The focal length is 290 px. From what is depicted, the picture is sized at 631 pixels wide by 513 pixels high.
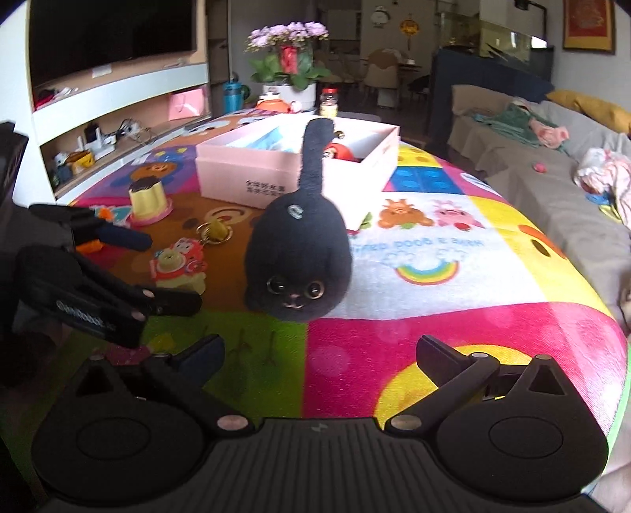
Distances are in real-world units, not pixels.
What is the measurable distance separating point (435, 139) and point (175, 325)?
7.447 ft

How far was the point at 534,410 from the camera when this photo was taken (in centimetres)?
5.0

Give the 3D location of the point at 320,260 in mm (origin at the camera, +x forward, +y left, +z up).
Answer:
(161, 0, 3)

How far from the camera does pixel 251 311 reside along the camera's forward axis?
0.199 meters

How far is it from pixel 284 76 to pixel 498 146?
99.9cm

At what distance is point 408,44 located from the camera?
12.725 feet

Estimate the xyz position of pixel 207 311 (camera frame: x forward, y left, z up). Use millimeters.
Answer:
(198, 80, -32)

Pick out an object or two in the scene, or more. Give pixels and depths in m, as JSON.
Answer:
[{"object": "cat", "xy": [300, 253], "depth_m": 0.159}, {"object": "flower pot", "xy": [290, 75], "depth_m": 1.134}]

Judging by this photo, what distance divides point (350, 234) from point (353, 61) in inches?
215.72

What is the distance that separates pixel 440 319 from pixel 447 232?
11.6 cm

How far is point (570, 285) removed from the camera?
20.8cm

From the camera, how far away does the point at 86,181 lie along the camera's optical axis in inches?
50.92

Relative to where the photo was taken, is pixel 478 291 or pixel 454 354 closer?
pixel 454 354

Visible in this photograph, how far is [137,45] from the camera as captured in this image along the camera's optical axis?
52.87 inches

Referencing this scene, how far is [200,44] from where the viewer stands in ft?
6.245

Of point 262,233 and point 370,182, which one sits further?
point 370,182

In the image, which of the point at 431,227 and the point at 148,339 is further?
the point at 431,227

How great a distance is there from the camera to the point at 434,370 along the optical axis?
0.336ft
